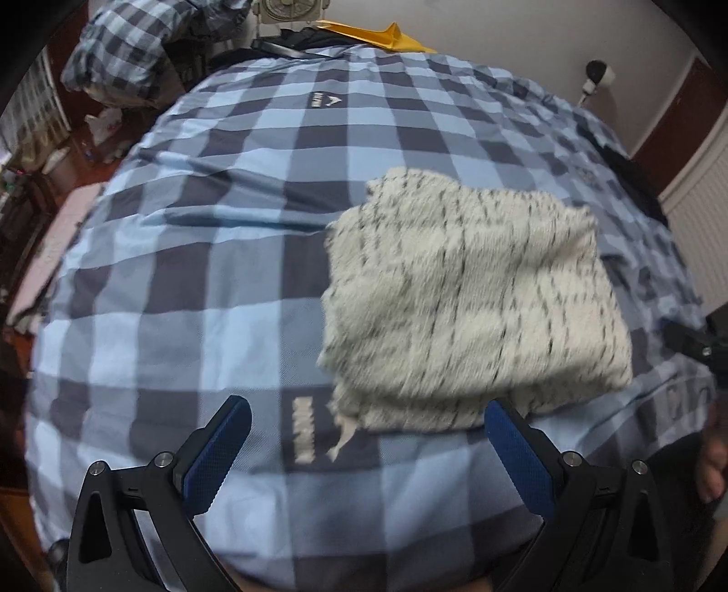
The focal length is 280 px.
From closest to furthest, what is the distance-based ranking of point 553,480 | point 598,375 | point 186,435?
1. point 553,480
2. point 598,375
3. point 186,435

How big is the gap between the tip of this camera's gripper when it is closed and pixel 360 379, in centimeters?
2.6

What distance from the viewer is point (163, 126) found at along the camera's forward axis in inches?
14.35

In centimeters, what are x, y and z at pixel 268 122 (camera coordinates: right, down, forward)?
(-16.9, -32.7, 37.3)

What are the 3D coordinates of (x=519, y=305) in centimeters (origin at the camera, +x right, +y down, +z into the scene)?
(9.7, -0.7, 16.2)

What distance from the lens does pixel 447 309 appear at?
157 millimetres

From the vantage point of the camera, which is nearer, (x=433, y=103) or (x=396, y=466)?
(x=396, y=466)

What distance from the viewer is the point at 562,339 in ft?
0.485

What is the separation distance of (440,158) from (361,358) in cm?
35.7

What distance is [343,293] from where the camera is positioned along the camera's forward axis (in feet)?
0.494

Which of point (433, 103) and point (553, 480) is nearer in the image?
point (553, 480)

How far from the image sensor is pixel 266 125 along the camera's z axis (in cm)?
36.8

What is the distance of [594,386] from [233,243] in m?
0.358

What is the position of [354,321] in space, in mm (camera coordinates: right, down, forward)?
(-7, 3, 149)

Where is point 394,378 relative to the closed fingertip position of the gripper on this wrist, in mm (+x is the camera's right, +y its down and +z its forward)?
(15, 0, 26)

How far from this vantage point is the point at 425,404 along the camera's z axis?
0.191 meters

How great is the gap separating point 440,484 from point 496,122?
2.196ft

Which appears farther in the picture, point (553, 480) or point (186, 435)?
point (186, 435)

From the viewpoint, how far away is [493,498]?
19.8 cm

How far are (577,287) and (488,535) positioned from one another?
0.745 ft

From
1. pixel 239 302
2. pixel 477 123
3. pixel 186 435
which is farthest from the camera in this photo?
pixel 477 123

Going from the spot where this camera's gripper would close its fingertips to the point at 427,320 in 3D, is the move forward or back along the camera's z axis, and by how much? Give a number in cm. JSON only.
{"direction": "forward", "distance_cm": 2.6}

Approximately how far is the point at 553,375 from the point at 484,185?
31.0cm

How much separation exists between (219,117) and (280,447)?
0.551 meters

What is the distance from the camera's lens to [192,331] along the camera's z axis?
0.229 m

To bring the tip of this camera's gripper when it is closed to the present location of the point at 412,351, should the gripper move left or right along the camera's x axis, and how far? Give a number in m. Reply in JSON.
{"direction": "right", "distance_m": 0.025}

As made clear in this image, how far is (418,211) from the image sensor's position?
0.185 metres
